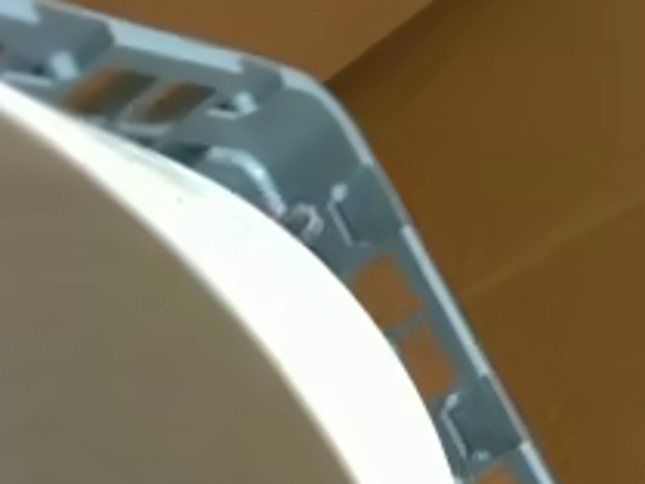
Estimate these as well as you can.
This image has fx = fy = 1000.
how far is the spot at (50, 245) from the spot at (427, 75) in real life
Answer in cm. Tell me briefly. Roughly 53.3 centimetres in a straight line.
depth of the spot at (624, 35)
Answer in cm. Tell me briefly. Approximately 56.5 centimetres.
What's farther from the viewpoint: the spot at (316, 201) or the spot at (50, 245)? Answer in a sentence. The spot at (316, 201) sits farther back.
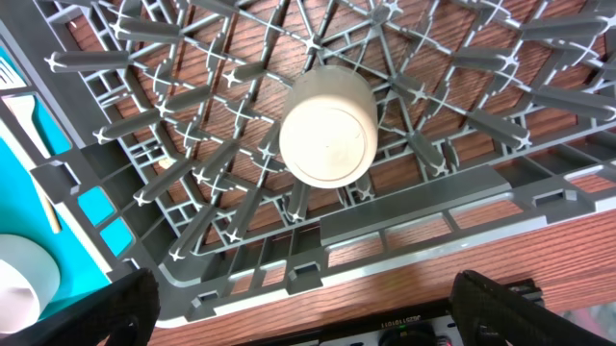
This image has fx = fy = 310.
how far is the spot at (89, 84) from the spot at (325, 271) in real life
Answer in cm. Tell me briefly. Roughly 26.7 centimetres in a straight line.
depth of the spot at (294, 91)
Answer in cm. Tell me briefly. Approximately 21.4 centimetres.
What's farther from the viewpoint: the spot at (89, 84) or the spot at (325, 271)? Answer in a sentence. The spot at (89, 84) sits farther back.
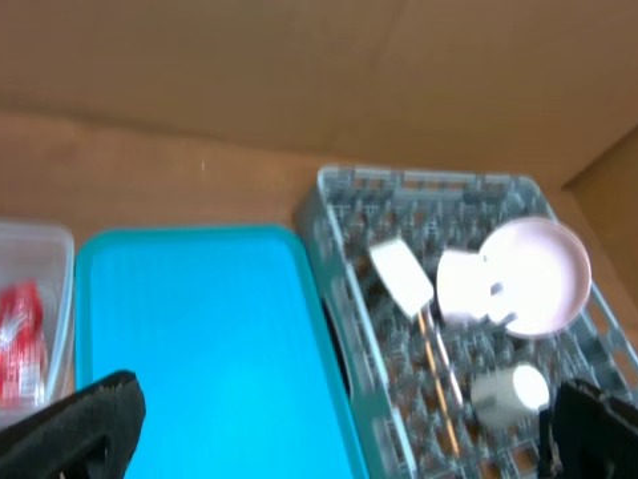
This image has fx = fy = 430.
how far is the spot at (453, 306) from the spot at (581, 377) in real life
Answer in cm. Tell me briefly. Roughly 31.0 centimetres in a straight line.
depth of the spot at (481, 357)
Answer in cm. Tell me briefly. Approximately 65.7 centimetres.
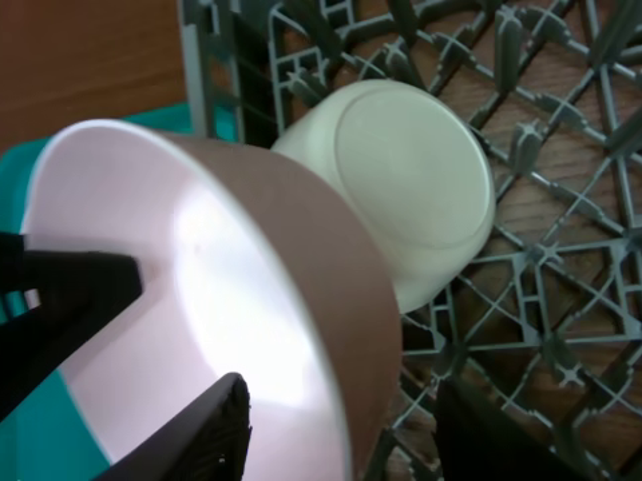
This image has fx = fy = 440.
how far is the spot at (360, 175) from the spot at (138, 368) in real life
Answer in cm. Tell me briefly. Roughly 11.5 centimetres in a straight line.
depth of the spot at (360, 175)
Answer in cm. Tell me briefly. Approximately 18.0 centimetres.
